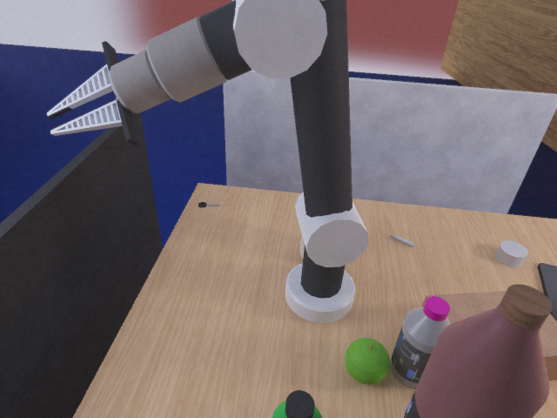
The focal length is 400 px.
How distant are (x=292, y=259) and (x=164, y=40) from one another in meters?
0.475

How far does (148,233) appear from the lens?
1.018 m

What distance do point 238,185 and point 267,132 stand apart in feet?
0.734

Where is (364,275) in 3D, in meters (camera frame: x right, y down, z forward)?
(0.159, 0.124, 0.742)

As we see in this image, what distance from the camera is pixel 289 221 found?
866 millimetres

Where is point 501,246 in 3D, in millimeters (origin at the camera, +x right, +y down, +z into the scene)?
(439, 74, 784)

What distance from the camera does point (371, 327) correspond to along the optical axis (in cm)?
64.6

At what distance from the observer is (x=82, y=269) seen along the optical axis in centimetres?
72.6

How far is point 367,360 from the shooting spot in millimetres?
536

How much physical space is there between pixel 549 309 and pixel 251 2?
346 mm

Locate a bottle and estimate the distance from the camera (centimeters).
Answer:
[418, 340], 51.2 centimeters

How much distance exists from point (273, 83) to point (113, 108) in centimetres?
77.4

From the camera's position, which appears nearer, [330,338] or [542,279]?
[330,338]

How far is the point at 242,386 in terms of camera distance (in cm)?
55.6

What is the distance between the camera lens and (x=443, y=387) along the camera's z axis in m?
0.333

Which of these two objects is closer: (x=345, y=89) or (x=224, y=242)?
(x=345, y=89)

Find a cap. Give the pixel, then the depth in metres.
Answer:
(511, 253), 0.769 metres

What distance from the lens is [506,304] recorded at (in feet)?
0.965

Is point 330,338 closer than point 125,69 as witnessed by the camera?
No
